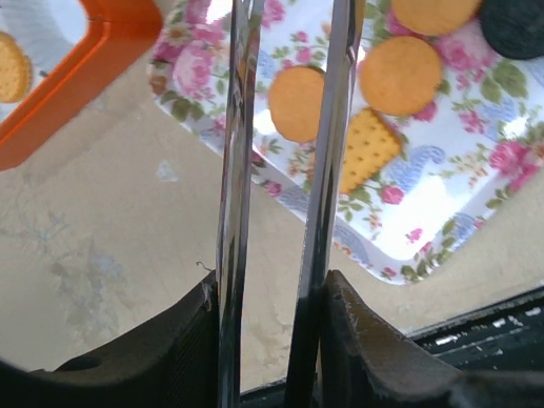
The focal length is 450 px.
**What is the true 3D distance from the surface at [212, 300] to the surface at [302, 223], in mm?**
Best guess: 186 mm.

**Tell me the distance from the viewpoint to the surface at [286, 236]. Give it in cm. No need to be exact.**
31 cm.

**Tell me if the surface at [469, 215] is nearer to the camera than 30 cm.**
yes

